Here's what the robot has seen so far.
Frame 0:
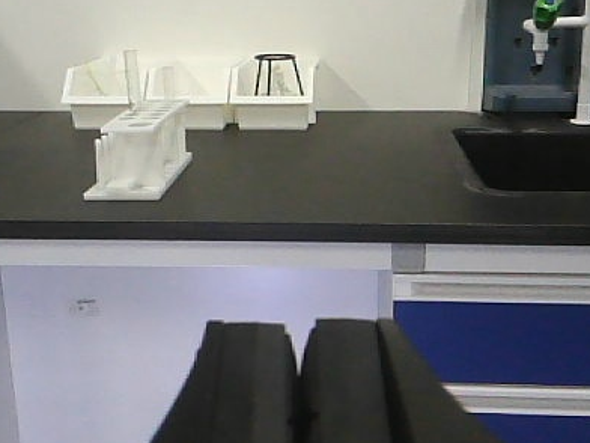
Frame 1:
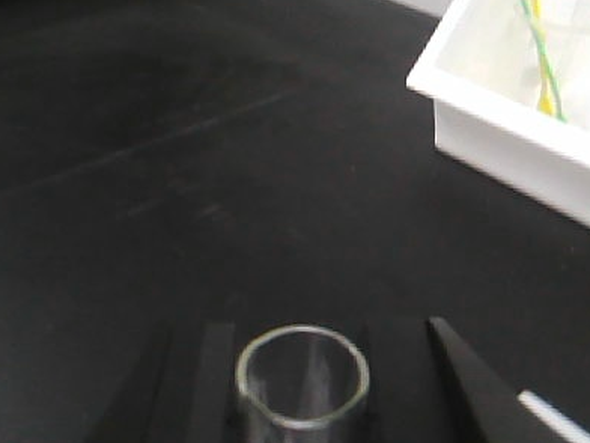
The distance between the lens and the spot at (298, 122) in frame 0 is 1.4 m.
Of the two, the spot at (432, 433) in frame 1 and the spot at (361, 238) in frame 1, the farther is the spot at (361, 238) in frame 1.
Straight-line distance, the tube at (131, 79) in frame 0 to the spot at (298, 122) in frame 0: 0.4 m.
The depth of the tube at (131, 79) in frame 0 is 1.1 m.
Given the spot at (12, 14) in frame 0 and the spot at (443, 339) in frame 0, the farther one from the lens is the spot at (12, 14) in frame 0.
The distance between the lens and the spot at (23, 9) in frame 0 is 1.6 m.
